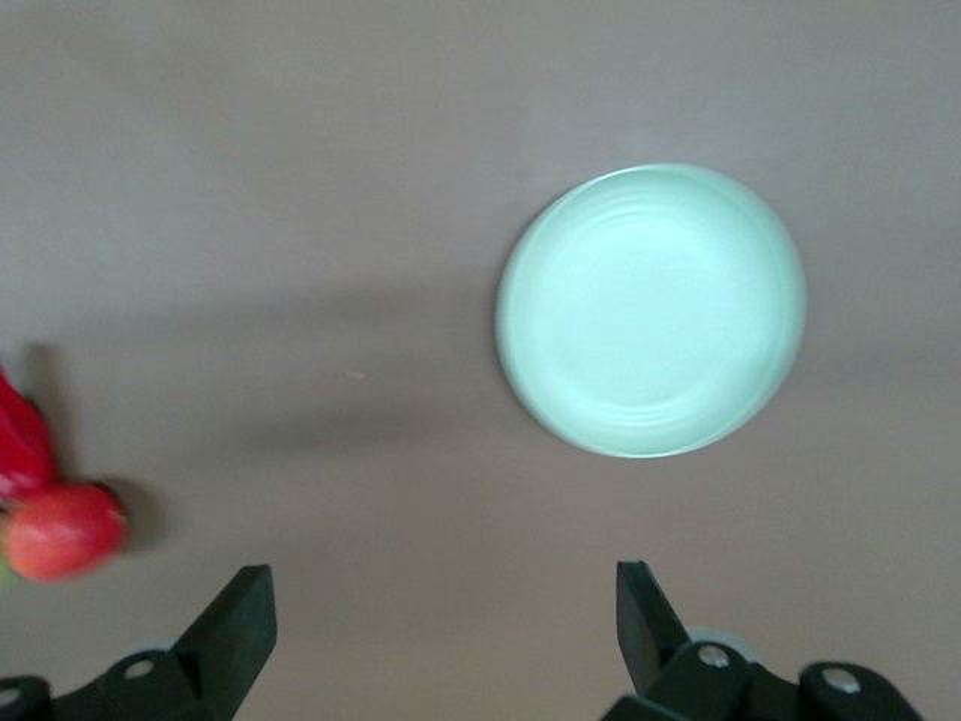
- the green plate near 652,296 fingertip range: 35 cm.
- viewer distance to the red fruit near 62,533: 45 cm.
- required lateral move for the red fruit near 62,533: Left.
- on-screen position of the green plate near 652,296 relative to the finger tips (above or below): Above.
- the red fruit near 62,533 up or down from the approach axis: Down.
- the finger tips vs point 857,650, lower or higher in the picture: Higher.
